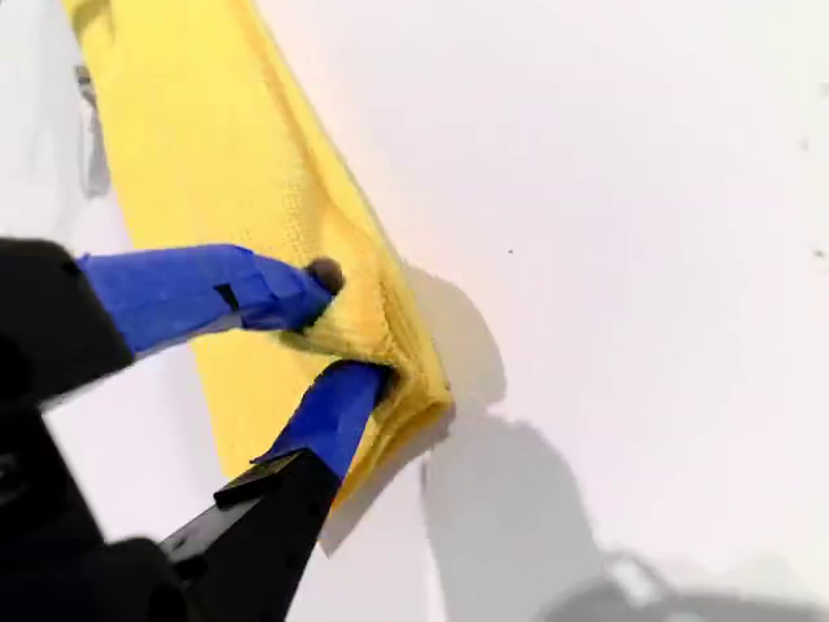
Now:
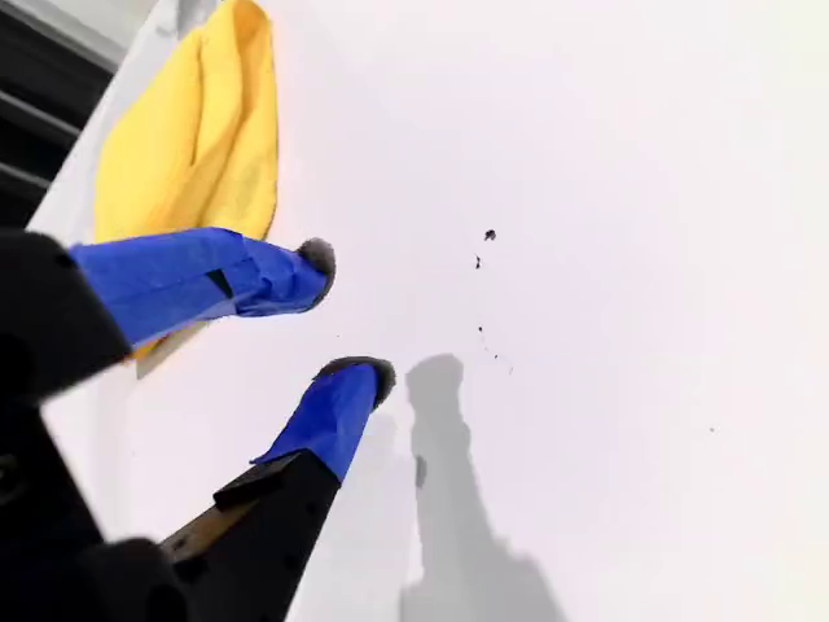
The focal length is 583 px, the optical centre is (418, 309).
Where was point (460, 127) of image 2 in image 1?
out of view
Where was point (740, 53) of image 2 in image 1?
out of view
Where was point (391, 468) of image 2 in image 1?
[641, 425]
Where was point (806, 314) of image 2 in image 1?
out of view
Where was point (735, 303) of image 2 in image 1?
out of view
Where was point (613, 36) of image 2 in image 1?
out of view
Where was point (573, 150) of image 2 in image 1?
out of view
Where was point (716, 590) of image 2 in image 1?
out of view
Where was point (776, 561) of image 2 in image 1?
out of view
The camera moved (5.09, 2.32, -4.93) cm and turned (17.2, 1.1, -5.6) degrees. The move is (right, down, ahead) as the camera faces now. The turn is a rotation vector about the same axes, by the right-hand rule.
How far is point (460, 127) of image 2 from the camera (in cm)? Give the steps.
Same point in image 1: out of view, so can't triangulate
Depth ≈ 18.9 cm
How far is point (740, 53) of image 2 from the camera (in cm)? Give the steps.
Same point in image 1: out of view, so can't triangulate
Depth ≈ 12.9 cm
